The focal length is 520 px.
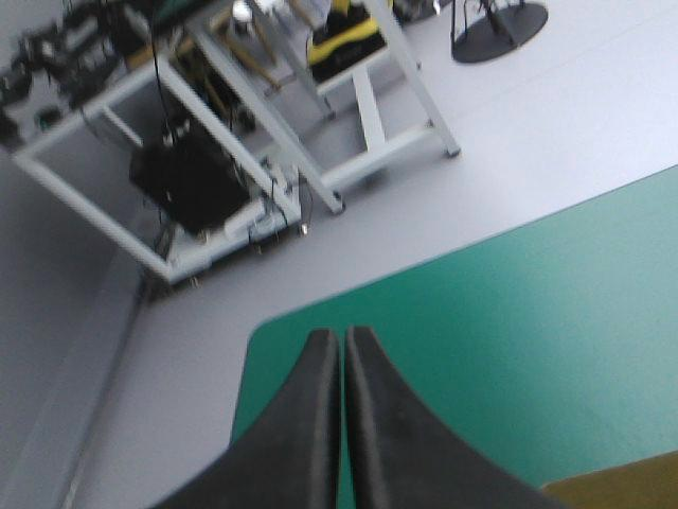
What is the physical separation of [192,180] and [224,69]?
2.365 ft

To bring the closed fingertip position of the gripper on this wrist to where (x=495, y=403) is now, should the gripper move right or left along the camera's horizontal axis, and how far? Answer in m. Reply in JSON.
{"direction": "right", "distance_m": 0.151}

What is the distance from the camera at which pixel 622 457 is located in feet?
1.373

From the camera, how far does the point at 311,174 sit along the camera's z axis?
8.161 feet

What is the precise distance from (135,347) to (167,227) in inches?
29.18

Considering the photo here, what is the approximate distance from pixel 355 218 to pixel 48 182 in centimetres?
140.9

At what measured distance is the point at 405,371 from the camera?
1.902 feet

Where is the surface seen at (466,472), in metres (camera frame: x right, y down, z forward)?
(0.016, 0.030, 0.065)

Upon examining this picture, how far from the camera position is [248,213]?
2.703 m

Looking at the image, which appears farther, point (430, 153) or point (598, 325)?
point (430, 153)

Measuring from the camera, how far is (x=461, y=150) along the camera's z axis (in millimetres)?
2421

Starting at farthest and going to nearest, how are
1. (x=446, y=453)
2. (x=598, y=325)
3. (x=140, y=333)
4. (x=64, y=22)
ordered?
(x=140, y=333) → (x=64, y=22) → (x=598, y=325) → (x=446, y=453)

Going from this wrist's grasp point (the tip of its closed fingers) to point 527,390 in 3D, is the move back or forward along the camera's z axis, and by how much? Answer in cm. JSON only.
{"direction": "forward", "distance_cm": 37.5}

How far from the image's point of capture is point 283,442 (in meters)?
0.073

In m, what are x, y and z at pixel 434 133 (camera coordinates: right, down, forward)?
(0.461, -0.440, 2.417)

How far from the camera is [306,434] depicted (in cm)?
7.5

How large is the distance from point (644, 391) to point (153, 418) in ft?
7.340

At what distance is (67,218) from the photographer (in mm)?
3045

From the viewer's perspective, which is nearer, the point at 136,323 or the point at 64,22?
the point at 64,22

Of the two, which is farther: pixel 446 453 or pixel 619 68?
pixel 619 68

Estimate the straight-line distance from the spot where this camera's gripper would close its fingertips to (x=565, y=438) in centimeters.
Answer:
41.0

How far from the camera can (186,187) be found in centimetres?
261.7

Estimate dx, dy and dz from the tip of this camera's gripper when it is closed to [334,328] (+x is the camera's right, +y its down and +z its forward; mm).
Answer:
(-2, 99, 565)

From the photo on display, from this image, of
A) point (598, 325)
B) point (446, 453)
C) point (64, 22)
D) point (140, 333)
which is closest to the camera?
point (446, 453)

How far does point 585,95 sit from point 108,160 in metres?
2.667

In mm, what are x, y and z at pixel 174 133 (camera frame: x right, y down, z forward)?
(-764, -455, 2504)

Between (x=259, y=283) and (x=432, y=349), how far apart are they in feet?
6.641
